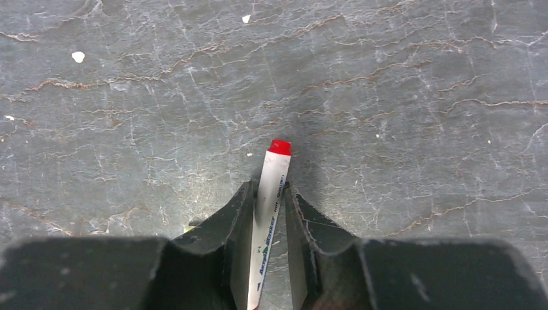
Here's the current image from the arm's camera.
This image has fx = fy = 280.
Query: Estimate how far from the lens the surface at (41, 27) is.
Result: 15.8 cm
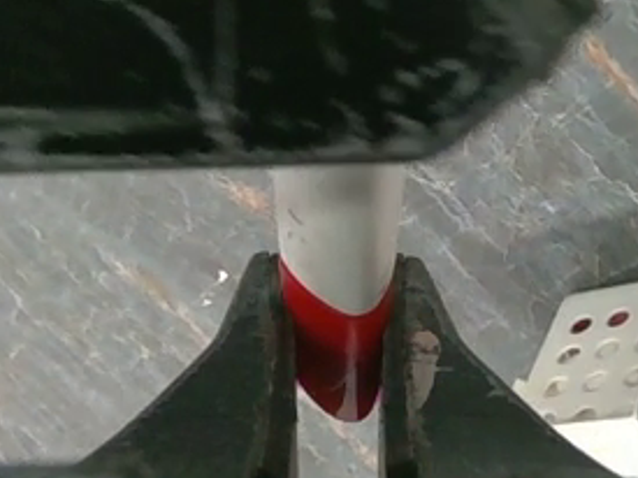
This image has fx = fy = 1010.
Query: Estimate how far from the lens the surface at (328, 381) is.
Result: 9.7 cm
